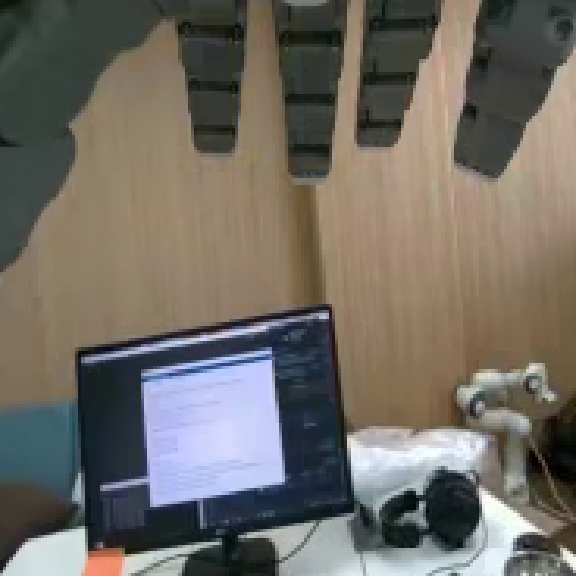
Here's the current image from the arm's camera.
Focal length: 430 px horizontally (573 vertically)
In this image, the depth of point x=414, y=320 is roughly 261.1cm.
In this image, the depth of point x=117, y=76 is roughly 251.4cm.
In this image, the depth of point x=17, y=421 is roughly 223.2cm.
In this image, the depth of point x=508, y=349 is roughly 276.5cm.
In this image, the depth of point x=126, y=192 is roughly 250.9cm.
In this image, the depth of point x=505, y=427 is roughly 241.8cm.
